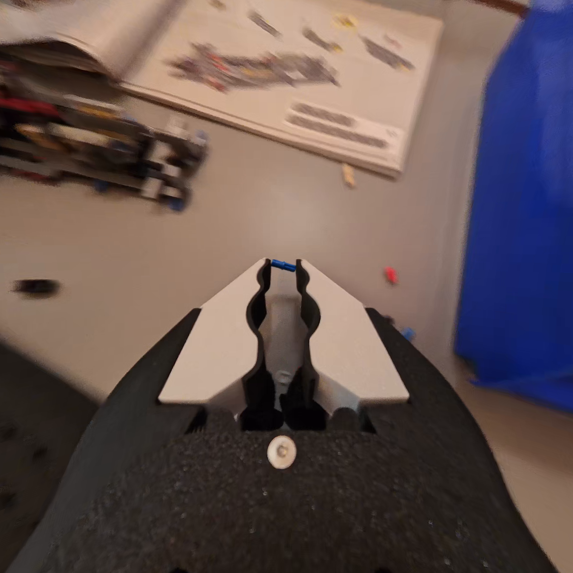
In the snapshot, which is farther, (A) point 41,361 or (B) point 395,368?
(A) point 41,361

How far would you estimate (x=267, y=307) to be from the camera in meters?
0.17

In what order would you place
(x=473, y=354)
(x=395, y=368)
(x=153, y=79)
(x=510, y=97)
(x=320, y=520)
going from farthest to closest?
(x=153, y=79)
(x=510, y=97)
(x=473, y=354)
(x=395, y=368)
(x=320, y=520)

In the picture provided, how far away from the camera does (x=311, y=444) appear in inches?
2.00

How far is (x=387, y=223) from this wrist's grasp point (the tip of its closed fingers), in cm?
9.4

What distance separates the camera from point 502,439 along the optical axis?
14.9cm

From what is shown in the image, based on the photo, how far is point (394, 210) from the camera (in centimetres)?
19.1

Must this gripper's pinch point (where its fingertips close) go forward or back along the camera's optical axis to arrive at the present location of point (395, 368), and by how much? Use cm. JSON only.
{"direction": "back", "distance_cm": 8.1}

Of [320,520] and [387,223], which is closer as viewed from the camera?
[320,520]

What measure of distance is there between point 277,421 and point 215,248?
0.416ft

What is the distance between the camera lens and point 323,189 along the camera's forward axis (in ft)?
0.64

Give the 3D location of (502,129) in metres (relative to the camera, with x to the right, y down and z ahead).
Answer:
(0.155, -0.113, 0.173)

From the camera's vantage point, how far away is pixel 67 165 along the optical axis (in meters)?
0.19

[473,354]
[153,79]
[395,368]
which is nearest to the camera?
[395,368]

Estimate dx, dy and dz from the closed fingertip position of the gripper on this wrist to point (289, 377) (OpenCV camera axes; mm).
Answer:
(3, 75, 6)

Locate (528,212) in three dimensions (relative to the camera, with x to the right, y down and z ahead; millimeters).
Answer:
(126, -39, 125)

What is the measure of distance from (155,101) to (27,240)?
15.9 cm

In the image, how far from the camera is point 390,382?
2.65 inches

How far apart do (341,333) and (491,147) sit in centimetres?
20.8

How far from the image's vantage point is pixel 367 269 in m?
0.18

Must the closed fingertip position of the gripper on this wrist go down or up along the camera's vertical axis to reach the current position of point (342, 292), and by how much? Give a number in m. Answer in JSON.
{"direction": "down", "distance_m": 0.018}

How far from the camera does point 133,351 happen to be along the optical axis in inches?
6.39

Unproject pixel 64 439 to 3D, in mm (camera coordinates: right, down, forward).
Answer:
(-121, 84, 132)

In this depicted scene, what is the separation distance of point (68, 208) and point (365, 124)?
25.4cm

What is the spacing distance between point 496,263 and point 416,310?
5.3cm

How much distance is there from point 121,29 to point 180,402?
0.32m

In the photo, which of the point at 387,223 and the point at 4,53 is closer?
the point at 387,223
